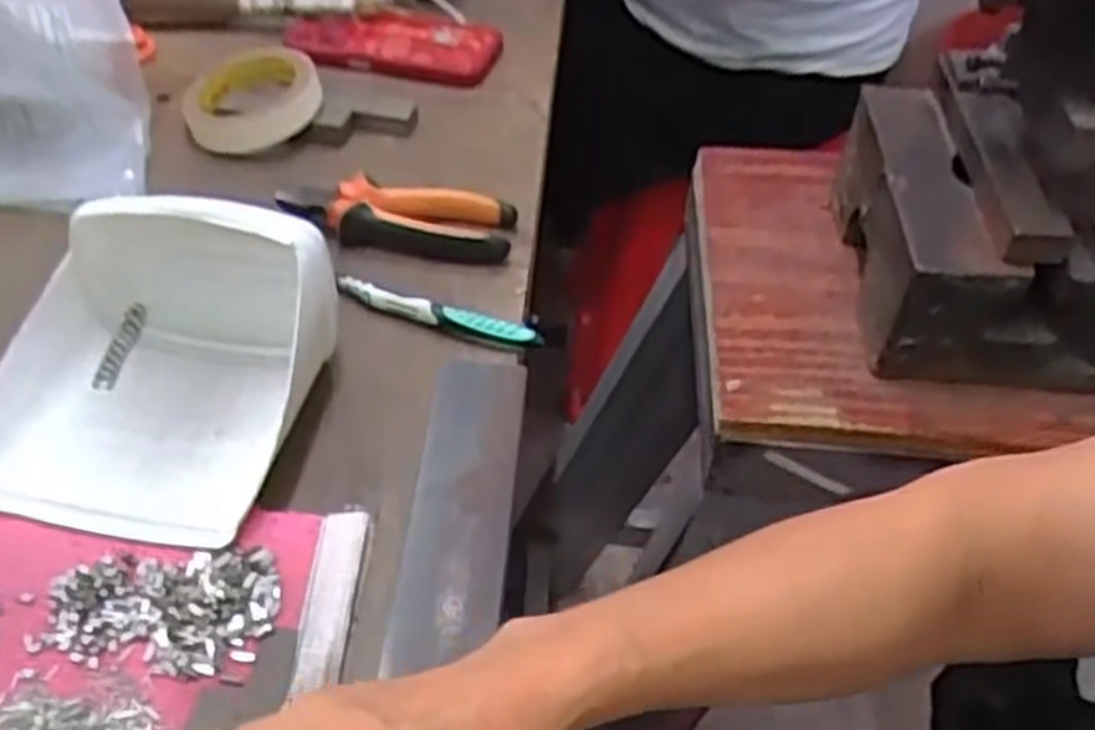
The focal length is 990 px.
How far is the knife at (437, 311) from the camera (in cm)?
57.7
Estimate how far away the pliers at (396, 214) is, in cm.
62.7
